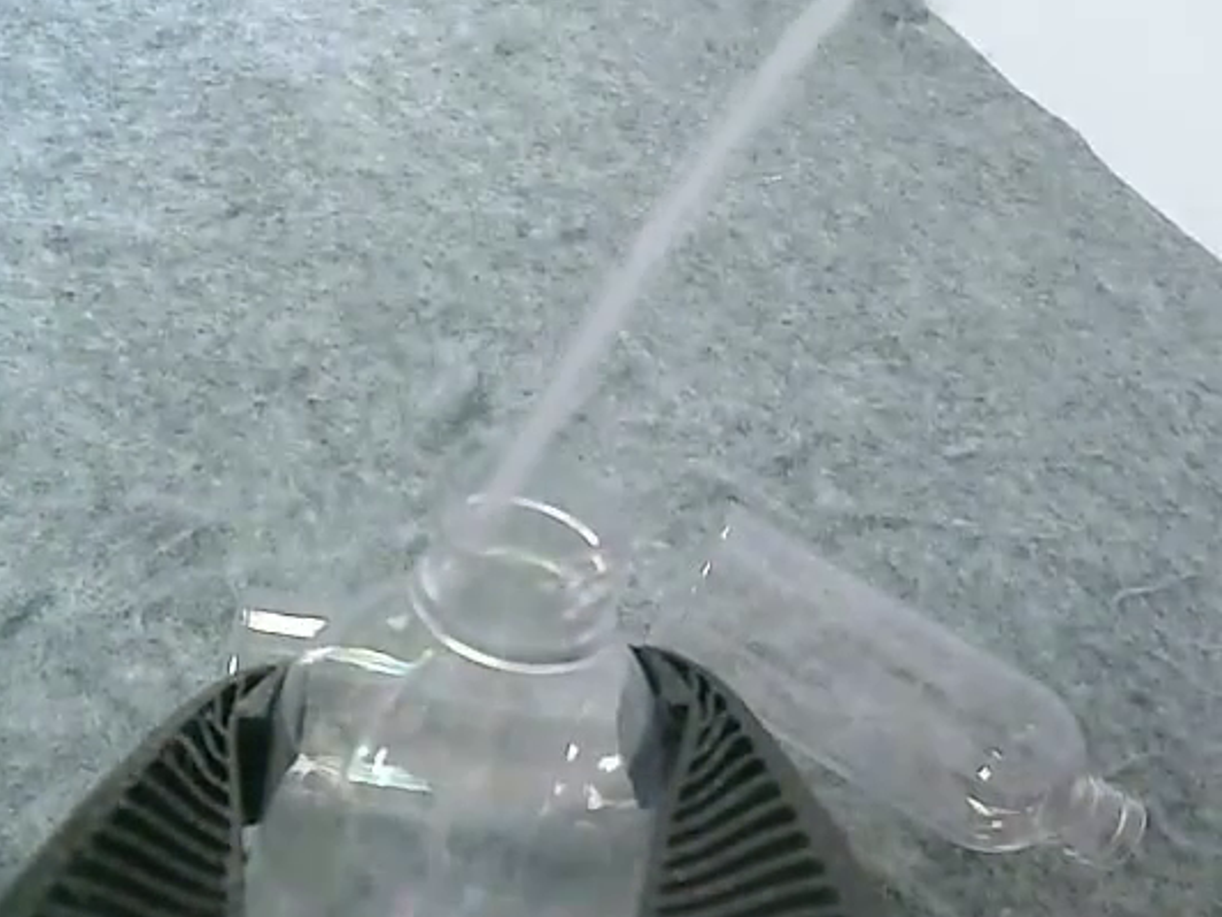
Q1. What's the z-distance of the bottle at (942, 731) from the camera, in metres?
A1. Depth: 0.247 metres.

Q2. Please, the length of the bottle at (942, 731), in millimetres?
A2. My estimate is 115 millimetres.

